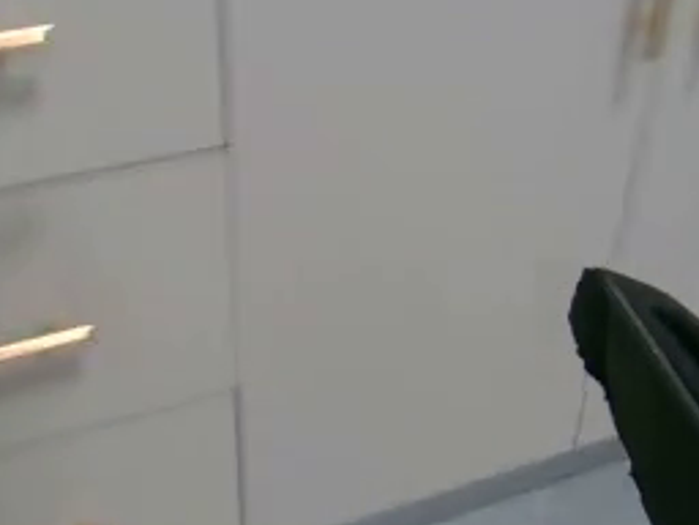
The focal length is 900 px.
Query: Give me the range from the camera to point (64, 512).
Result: 31 inches
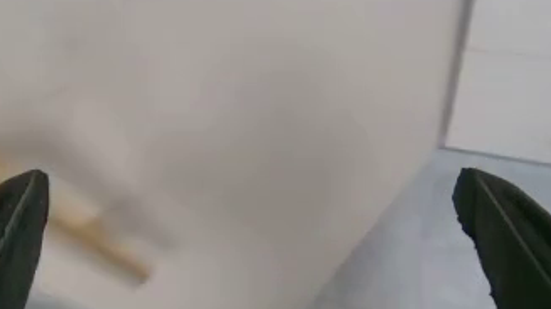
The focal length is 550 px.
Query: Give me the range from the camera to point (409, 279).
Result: 31 inches
